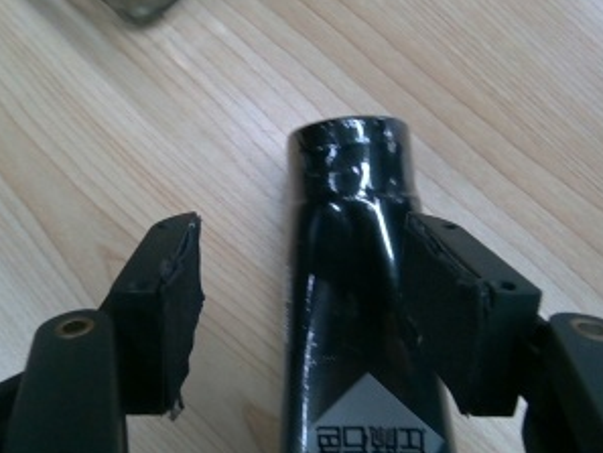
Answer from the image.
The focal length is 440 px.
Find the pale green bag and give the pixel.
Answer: This image doesn't seem to have a pale green bag in it.
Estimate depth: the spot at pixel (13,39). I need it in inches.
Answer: 6.6 inches
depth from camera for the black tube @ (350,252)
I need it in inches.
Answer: 5.0 inches
